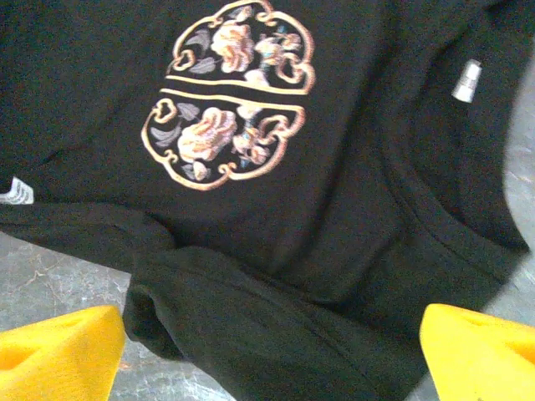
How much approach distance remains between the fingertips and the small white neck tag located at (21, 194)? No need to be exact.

roughly 9 inches

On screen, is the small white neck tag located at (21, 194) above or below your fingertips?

above

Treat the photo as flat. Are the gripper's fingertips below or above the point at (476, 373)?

above

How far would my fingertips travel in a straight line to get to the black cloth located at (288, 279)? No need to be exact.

roughly 5 inches

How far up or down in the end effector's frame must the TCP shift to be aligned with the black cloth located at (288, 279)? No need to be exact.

3 inches down

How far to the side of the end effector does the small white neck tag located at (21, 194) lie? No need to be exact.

10 inches to the left

